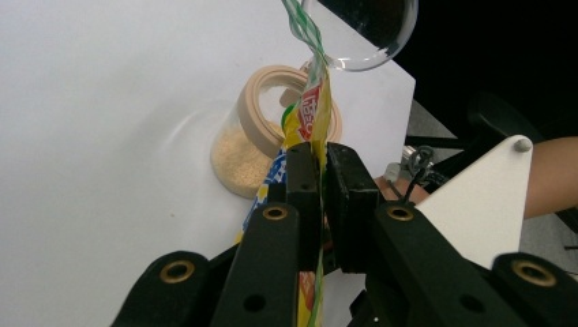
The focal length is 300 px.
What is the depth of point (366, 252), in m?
0.083
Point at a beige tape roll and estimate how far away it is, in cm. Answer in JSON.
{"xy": [277, 75], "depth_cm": 22.2}
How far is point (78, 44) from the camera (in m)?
0.257
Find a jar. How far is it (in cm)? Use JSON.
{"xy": [247, 142], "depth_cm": 21.0}
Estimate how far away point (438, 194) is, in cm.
12.4
